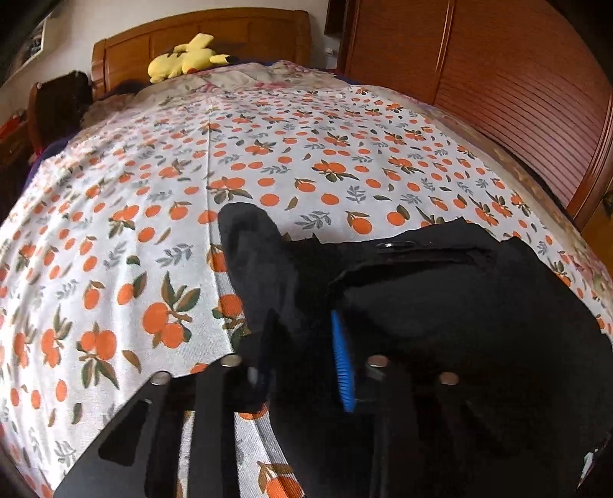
> If I'm looking through this camera, how far away is the surface at x=382, y=135 in inches?
Depth: 16.8 inches.
> Give me the range from the camera to the orange-print bedspread at pixel x=153, y=215. In inches, please.
Around 8.8 inches.
> What's the camera depth reading for the surface at x=140, y=292 in inches?
I'd estimate 6.3 inches.
